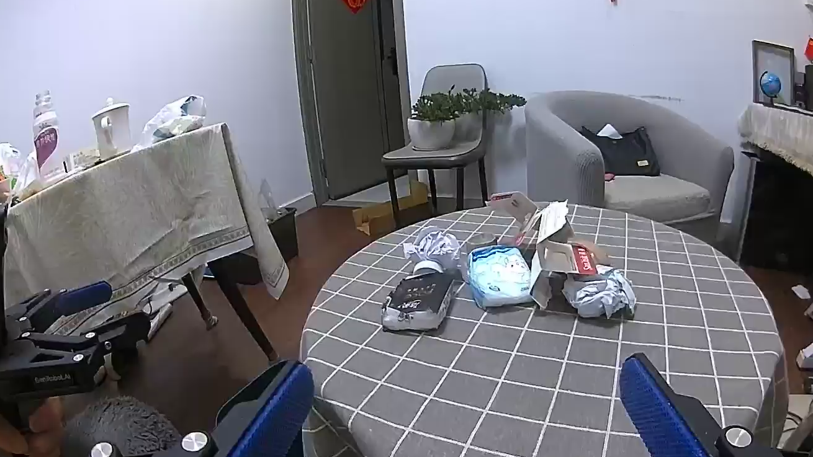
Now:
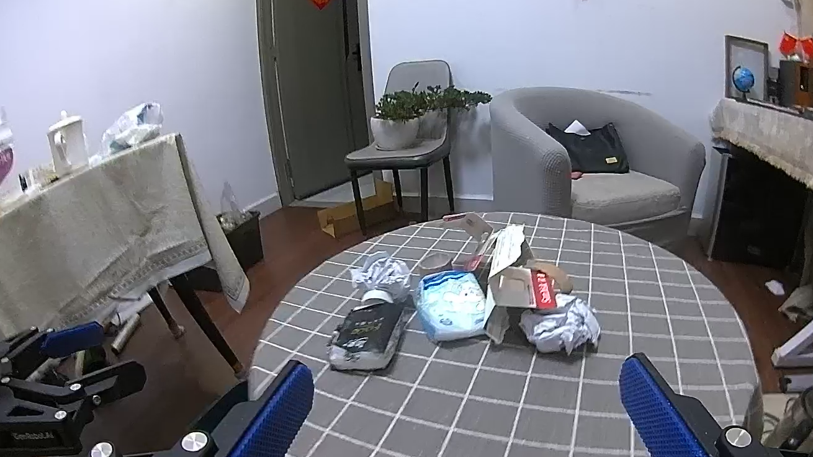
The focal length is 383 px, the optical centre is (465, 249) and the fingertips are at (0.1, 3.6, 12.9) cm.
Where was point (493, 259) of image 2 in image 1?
[539, 231]
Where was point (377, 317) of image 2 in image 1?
[428, 284]
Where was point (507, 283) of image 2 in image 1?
[551, 255]
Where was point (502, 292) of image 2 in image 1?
[547, 262]
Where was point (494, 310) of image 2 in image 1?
[539, 278]
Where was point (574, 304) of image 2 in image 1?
[613, 273]
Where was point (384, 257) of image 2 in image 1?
[435, 231]
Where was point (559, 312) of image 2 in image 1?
[599, 278]
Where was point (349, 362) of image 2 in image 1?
[403, 322]
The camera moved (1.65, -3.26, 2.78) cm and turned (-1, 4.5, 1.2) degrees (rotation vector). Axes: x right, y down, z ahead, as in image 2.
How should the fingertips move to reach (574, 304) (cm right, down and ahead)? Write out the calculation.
In image 1: (613, 273)
Lens distortion: small
With the camera's turn undone = (613, 273) rotated by (1, -4.5, -1.2) degrees = (580, 263)
Parallax in y = 263 - 304 = -41 px
Pixels from centre = 263 - 249 = 14 px
Depth = (focal length * move down - pixels from centre * move ahead) / parallax = (383 * (-3.26) - 14 * 2.78) / (-41) = (-1248.58 - 38.92) / (-41) = -1287.5 / (-41) = 31.4 cm
Right of the camera ~ 9.3 cm
Down from the camera ~ 4.7 cm
From the fingertips = (right, down, depth) - fingertips = (9.3, 4.7, 31.4) - (0.1, 3.6, 12.9) = (9.2, 1.1, 18.5) cm
Would closing now pinch that exact spot? no
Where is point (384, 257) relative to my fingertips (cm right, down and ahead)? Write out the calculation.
In image 1: (435, 231)
Lens distortion: small
With the camera's turn undone = (435, 231) rotated by (1, -4.5, -1.2) degrees = (404, 225)
Parallax in y = 225 - 257 = -32 px
Pixels from centre = 225 - 249 = -24 px
Depth = (focal length * move down - pixels from centre * move ahead) / parallax = (383 * (-3.26) - (-24) * 2.78) / (-32) = (-1248.58 - (-66.72)) / (-32) = -1181.86 / (-32) = 36.9 cm
Right of the camera ~ -8.0 cm
Down from the camera ~ 0.8 cm
From the fingertips = (right, down, depth) - fingertips = (-8.0, 0.8, 36.9) - (0.1, 3.6, 12.9) = (-8.1, -2.8, 24.0) cm
Would closing now pinch that exact spot? no
